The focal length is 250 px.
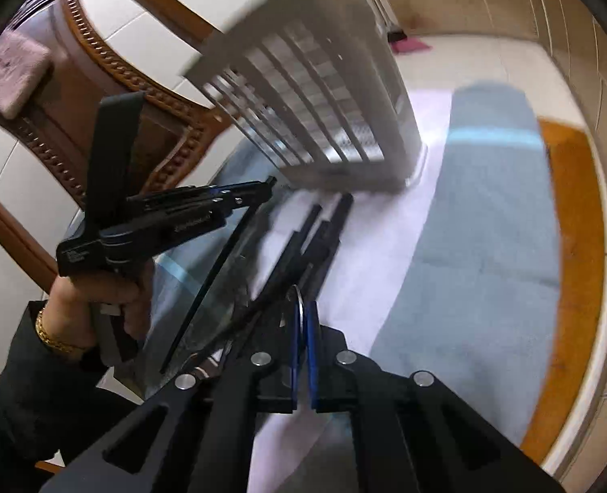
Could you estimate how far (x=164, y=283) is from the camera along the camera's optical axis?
0.28m

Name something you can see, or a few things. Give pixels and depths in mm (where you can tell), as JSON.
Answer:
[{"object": "white cloth", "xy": [371, 258], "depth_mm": 162}, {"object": "spoon", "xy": [300, 307]}, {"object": "wooden table", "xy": [568, 267]}]

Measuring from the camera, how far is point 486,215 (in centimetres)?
12.4

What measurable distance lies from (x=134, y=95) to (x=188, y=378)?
153 mm

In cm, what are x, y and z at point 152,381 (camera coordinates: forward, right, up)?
(21.4, -17.2, -15.5)

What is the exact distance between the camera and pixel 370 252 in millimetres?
165

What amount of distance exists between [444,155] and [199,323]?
26.1 centimetres

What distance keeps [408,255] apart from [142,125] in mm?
309

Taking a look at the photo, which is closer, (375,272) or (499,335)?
(499,335)

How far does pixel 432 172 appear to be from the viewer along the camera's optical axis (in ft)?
0.54

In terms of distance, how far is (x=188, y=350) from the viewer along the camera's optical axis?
207 mm

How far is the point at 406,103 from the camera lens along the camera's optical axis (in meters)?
0.14

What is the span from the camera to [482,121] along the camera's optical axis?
0.489ft

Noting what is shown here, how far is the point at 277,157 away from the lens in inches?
8.22

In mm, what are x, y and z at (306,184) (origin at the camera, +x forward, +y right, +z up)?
(231, 3, 58)

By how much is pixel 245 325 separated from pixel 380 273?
100mm

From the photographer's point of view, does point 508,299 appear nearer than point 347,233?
Yes

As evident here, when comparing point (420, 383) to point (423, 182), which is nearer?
point (420, 383)
